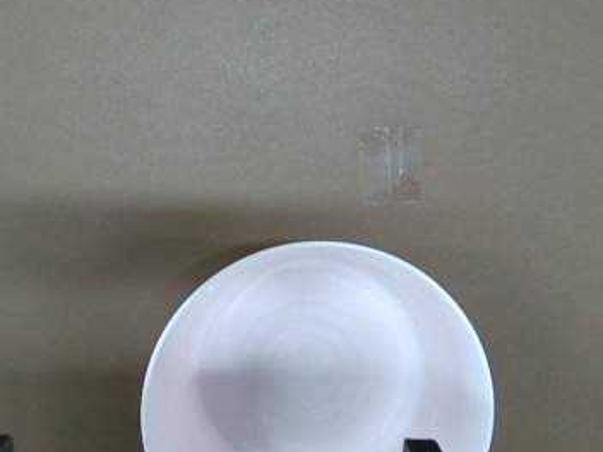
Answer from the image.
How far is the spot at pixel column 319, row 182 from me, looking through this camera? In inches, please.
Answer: 10.3
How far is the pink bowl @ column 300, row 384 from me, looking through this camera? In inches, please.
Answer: 10.6
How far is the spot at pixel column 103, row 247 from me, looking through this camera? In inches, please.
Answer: 10.1
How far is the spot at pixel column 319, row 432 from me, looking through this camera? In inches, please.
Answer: 10.8
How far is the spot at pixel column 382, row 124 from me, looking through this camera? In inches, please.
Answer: 10.3
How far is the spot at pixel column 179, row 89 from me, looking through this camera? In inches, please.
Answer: 9.9
